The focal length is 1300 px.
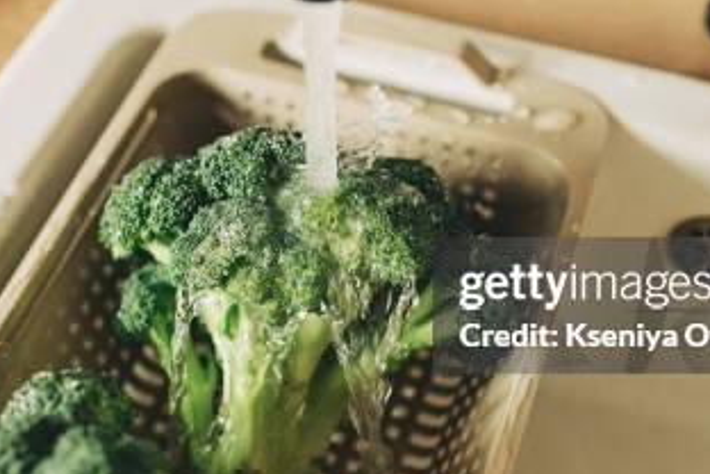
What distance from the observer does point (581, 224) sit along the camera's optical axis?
741 mm

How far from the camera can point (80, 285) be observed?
29.6 inches

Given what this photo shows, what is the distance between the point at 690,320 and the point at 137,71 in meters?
0.40

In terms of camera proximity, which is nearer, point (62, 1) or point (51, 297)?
point (51, 297)

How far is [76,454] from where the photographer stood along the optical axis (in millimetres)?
573

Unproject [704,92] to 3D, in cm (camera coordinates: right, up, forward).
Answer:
(22, 9, 82)

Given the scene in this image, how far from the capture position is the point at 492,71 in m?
0.81

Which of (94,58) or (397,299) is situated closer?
(397,299)

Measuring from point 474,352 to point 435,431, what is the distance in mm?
61

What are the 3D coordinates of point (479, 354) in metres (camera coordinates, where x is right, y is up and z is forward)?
(0.07, -0.07, 0.75)

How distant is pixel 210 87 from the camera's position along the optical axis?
831 millimetres

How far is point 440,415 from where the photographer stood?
79 centimetres

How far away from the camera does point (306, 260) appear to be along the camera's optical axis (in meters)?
0.68

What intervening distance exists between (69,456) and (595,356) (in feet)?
1.34

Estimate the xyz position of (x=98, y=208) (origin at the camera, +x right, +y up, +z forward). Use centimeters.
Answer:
(-15, 2, 76)

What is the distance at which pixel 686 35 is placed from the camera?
874 millimetres

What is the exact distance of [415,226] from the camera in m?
0.70

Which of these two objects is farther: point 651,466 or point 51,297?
point 651,466

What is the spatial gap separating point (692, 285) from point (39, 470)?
455mm

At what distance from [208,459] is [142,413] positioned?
0.09 metres

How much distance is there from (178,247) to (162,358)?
0.25 feet
